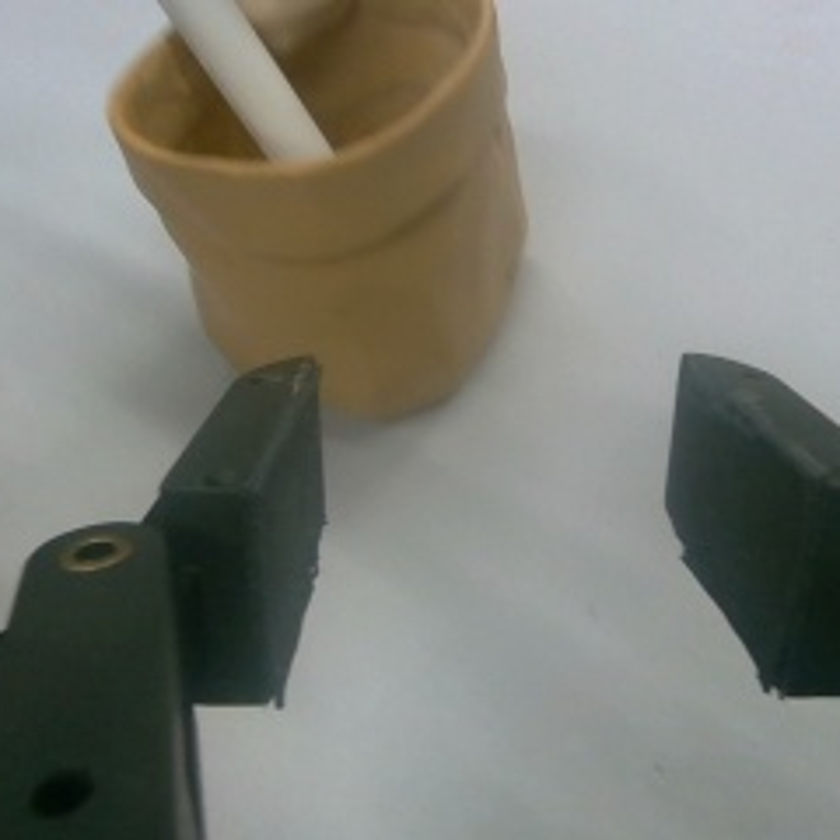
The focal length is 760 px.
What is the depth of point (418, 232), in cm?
14.0
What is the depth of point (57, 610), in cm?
6.4
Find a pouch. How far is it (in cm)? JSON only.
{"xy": [348, 229], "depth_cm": 13.1}
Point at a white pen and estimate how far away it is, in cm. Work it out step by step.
Position in the image: (246, 78)
Edges: (222, 93), (271, 60)
Apparent size = sqrt((271 - 222)^2 + (93 - 60)^2) = 59 px
Real size ≈ 1.2 cm
Depth = focal length * real size / apparent size = 760 * 1.2 / 59 = 15.5 cm
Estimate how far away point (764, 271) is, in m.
0.20
